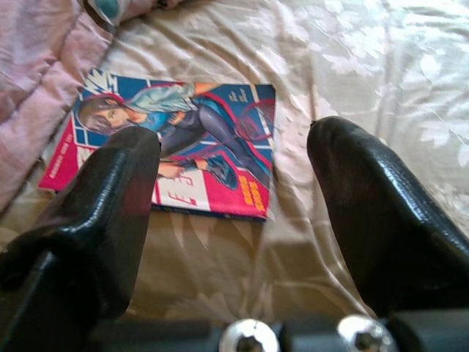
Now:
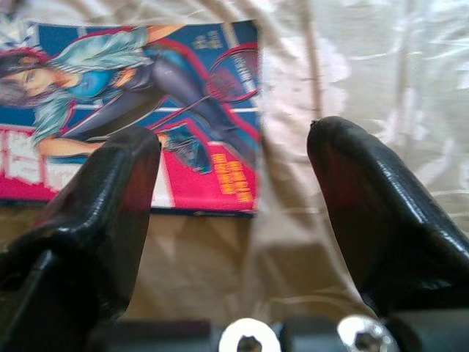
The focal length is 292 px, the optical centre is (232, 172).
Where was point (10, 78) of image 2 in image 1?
[99, 114]
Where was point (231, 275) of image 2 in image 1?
[246, 262]
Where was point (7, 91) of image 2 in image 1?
[97, 123]
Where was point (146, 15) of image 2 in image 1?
[192, 73]
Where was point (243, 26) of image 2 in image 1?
[263, 87]
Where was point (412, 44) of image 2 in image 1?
[387, 106]
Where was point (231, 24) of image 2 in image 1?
[255, 86]
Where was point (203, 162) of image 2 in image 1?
[231, 181]
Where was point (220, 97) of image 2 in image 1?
[246, 137]
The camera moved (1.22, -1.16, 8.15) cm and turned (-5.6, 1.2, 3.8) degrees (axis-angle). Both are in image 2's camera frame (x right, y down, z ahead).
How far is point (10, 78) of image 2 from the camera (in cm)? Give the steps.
Match in image 1: (99, 114)
Lens distortion: small
Without the rotation = (99, 114) rotated by (5.6, -1.2, -3.8) degrees = (84, 92)
Disparity in x = 84 - 10 = 74 px
Pixels from centre = 84 - 232 = -148 px
Depth = (focal length * move right - pixels from centre * move ahead) / disparity = (292 * 1.22 - (-148) * 8.15) / 74 = (356.24 - (-1206.2)) / 74 = 1562.44 / 74 = 21.1 cm
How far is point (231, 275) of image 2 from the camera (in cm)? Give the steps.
Match in image 1: (246, 262)
Lens distortion: small
Without the rotation = (246, 262) rotated by (5.6, -1.2, -3.8) degrees = (244, 231)
Disparity in y = 231 - 275 = -44 px
Pixels from centre = 231 - 172 = 59 px
Depth = (focal length * move down - pixels from centre * move ahead) / disparity = (292 * (-1.16) - 59 * 8.15) / (-44) = (-338.72 - 480.85) / (-44) = -819.57 / (-44) = 18.6 cm
